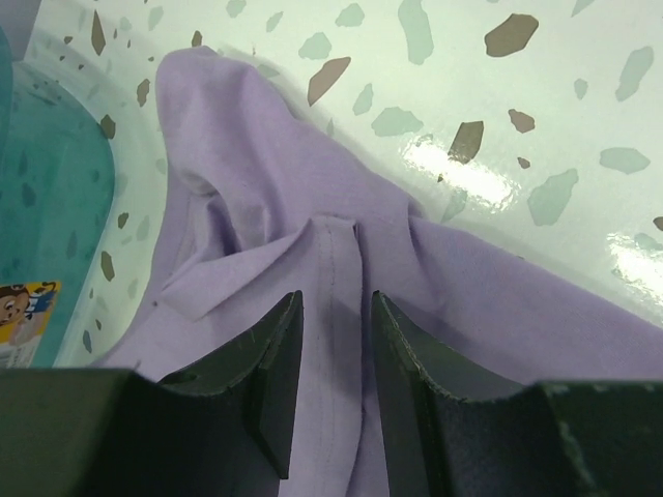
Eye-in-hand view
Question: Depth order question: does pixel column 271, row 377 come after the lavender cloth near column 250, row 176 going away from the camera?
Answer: No.

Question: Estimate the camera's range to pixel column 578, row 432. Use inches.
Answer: Maybe 1.2 inches.

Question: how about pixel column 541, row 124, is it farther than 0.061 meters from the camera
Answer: Yes.

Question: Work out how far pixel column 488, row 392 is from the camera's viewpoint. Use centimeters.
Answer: Roughly 6.6 centimeters.

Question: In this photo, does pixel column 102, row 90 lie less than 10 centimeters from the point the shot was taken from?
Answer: No.

